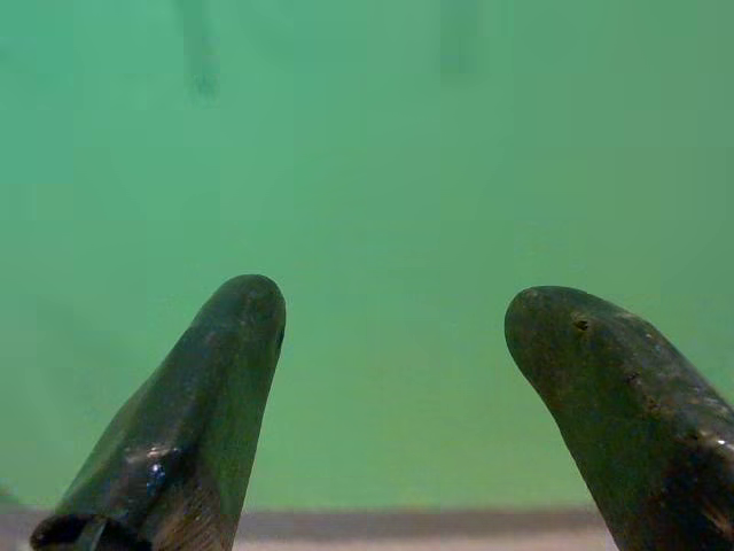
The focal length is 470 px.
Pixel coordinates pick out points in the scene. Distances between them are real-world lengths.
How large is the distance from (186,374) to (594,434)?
63 mm

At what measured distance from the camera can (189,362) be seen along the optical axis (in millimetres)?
65

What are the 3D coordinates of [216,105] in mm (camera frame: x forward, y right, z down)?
(184, -60, -65)

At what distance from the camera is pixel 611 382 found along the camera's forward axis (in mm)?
68

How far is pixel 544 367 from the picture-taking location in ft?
0.290

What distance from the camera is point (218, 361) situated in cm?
6.6

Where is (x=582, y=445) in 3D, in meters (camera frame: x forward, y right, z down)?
(0.079, 0.036, 0.030)

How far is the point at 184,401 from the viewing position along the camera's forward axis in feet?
0.197

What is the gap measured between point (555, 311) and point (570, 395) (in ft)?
0.048

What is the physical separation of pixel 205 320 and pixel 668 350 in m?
0.071

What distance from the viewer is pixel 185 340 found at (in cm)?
7.1

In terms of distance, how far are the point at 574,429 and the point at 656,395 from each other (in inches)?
0.86

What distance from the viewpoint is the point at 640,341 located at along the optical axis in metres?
0.069

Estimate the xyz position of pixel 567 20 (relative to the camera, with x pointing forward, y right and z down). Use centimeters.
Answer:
(16.3, 7.0, -8.8)

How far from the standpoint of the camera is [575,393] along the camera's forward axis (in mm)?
78

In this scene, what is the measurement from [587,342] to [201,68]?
0.168m

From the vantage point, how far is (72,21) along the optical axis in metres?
0.171

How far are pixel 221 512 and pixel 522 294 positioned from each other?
0.223 ft
